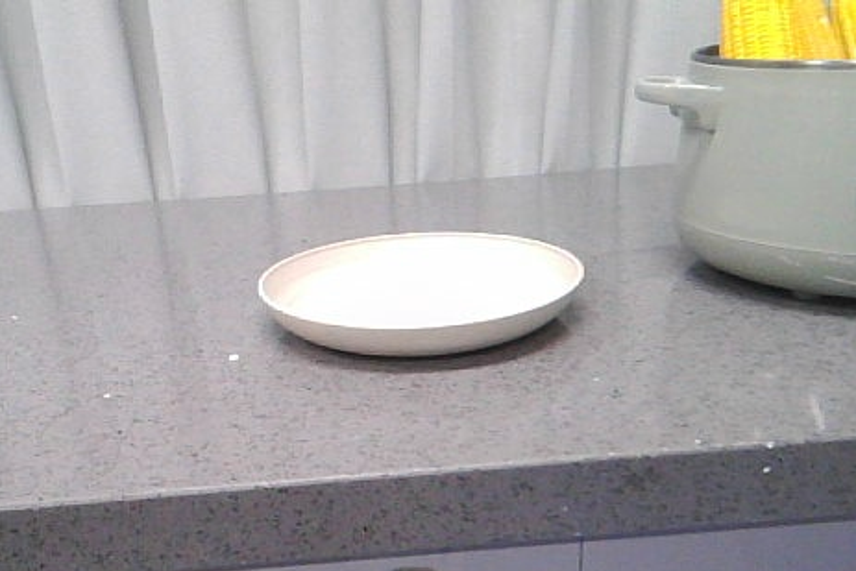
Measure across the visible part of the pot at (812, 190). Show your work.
Physical size ~ 12.4 cm
Edge pixels: (809, 292), (818, 61)
Size in pixels = sqrt((818 - 809)**2 + (292 - 61)**2) = 231 px
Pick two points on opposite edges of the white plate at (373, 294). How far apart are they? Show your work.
Physical size ~ 18.7 cm
Edge pixels: (259, 294), (572, 294)
Size in pixels = 572 - 259 = 313 px
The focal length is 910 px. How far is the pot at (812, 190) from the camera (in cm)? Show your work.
Distance = focal length * physical size / size in pixels = 910 * 12.4 / 231 = 48.8 cm
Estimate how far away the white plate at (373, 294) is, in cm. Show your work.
Distance = focal length * physical size / size in pixels = 910 * 18.7 / 313 = 54.4 cm
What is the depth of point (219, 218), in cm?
87.0
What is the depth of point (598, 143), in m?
0.976
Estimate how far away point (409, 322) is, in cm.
55.0
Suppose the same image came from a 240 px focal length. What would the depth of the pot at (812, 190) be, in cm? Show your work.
Distance = focal length * physical size / size in pixels = 240 * 12.4 / 231 = 12.9 cm
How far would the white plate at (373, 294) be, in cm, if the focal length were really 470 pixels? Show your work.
Distance = focal length * physical size / size in pixels = 470 * 18.7 / 313 = 28.1 cm
